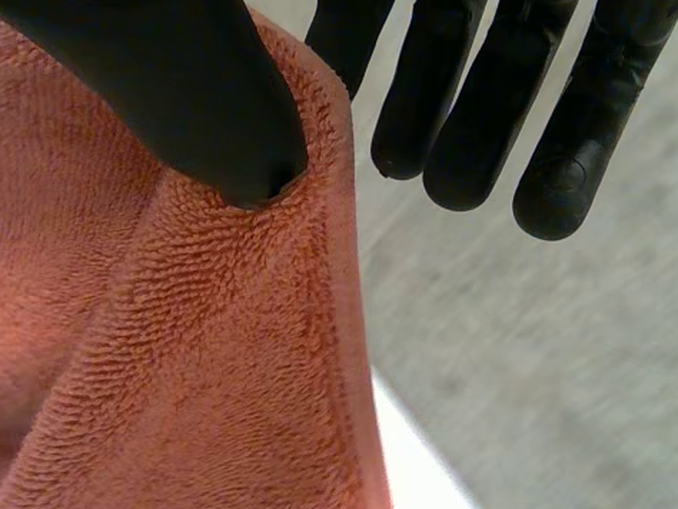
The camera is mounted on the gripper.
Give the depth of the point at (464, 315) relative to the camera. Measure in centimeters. 69.2 cm
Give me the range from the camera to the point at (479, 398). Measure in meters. 0.684 m
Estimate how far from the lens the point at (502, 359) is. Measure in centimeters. 66.9 cm
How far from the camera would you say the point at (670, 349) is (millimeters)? 576 mm
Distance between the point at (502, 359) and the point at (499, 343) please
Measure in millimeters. 19 mm
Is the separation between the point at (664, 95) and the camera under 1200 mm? Yes
